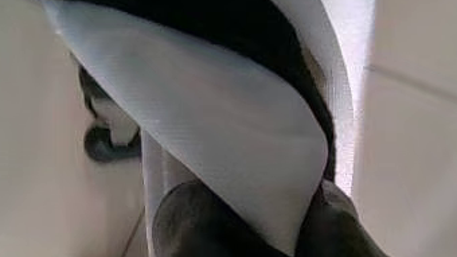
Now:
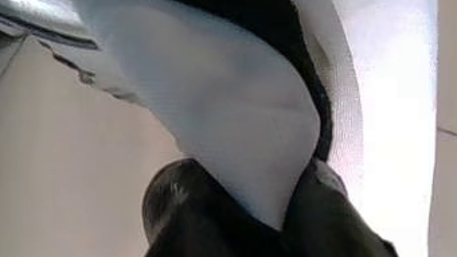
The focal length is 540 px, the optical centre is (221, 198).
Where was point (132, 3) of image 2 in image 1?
moved
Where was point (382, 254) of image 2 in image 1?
on the gripper
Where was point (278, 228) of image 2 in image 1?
on the gripper
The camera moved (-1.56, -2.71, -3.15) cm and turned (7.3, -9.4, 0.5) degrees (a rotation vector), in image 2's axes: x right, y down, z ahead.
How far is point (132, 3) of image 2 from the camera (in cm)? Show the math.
In image 1: it moved, so can't triangulate
Estimated depth: about 6.8 cm
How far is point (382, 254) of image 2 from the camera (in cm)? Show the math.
In image 1: it moves with the camera, so can't triangulate
Estimated depth: about 6.5 cm
